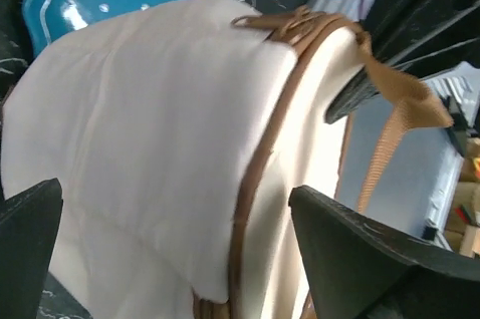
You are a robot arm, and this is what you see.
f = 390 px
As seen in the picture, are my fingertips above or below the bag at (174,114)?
In the picture, the fingertips are below the bag at (174,114).
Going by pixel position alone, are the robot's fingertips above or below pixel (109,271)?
In the photo, the robot's fingertips are above pixel (109,271).
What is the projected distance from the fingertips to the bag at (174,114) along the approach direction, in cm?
2.2 centimeters in the pointing direction.
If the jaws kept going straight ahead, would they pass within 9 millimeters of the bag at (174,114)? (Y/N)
N
